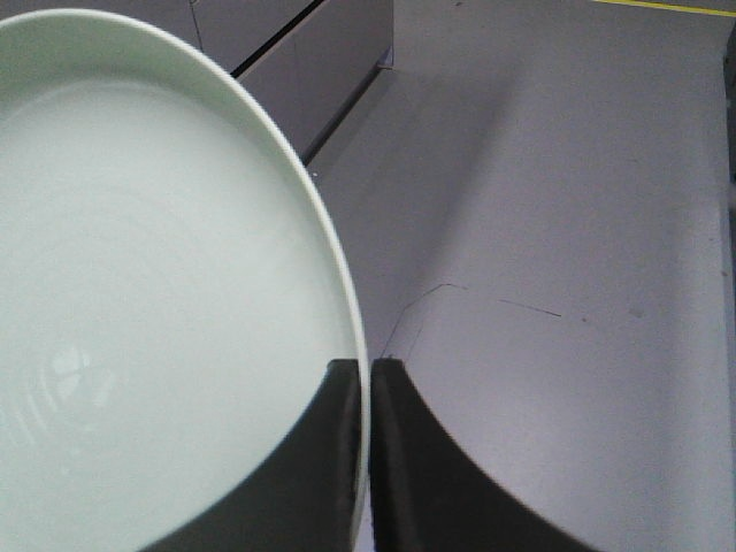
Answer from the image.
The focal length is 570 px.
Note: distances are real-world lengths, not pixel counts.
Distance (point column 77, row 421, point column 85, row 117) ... 8 cm
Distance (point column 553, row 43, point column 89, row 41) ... 263 cm
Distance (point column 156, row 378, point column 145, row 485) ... 3 cm
